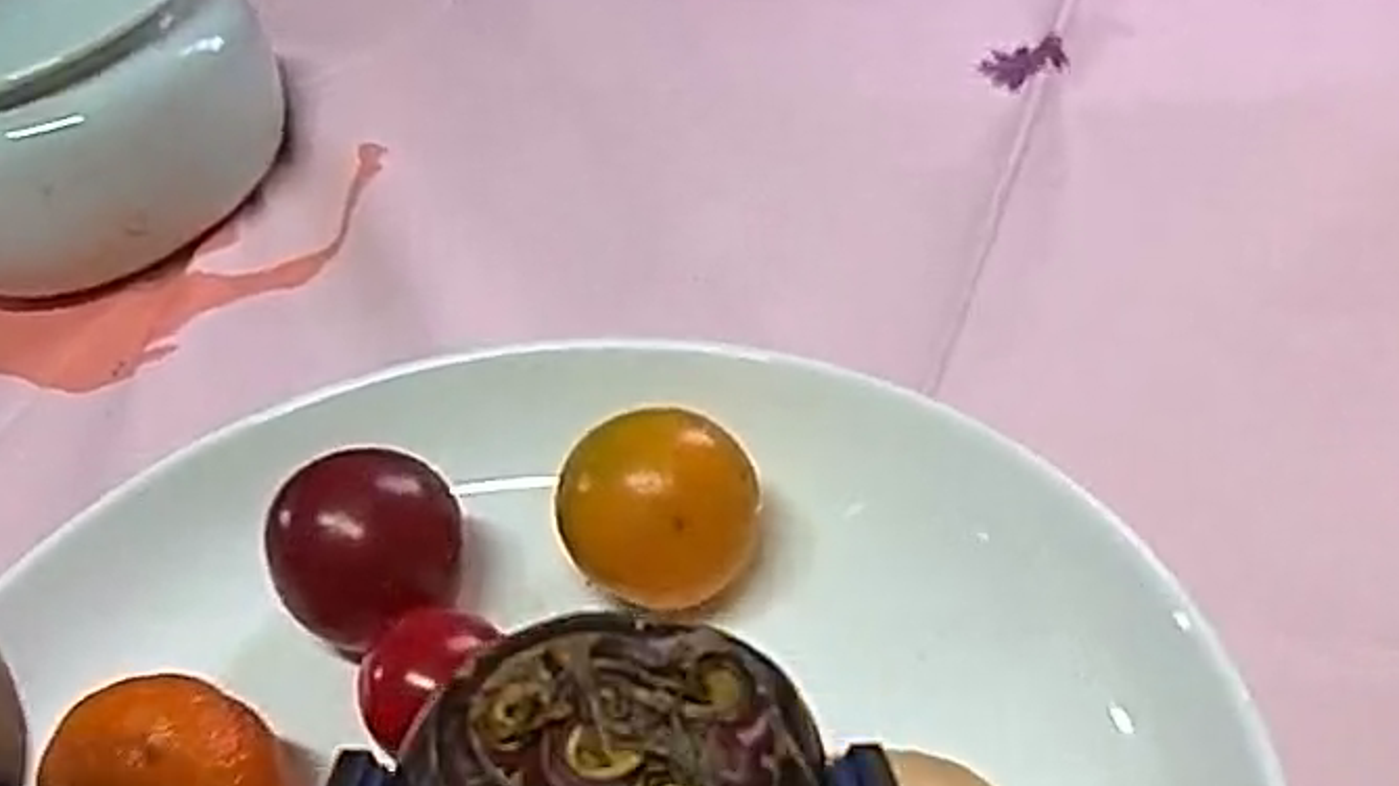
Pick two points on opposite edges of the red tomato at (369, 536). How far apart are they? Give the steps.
True size ~ 3.9 cm
Edges: (278, 592), (448, 490)
Apparent size = sqrt((448 - 278)**2 + (592 - 490)**2) = 198 px
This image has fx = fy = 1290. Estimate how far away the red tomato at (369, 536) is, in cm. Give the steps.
Distance = focal length * true size / apparent size = 1290 * 3.9 / 198 = 25.4 cm
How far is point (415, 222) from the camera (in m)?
0.370
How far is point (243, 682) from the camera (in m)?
0.257
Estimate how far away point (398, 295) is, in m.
0.349
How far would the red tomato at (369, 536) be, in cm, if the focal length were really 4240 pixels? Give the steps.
Distance = focal length * true size / apparent size = 4240 * 3.9 / 198 = 83.5 cm
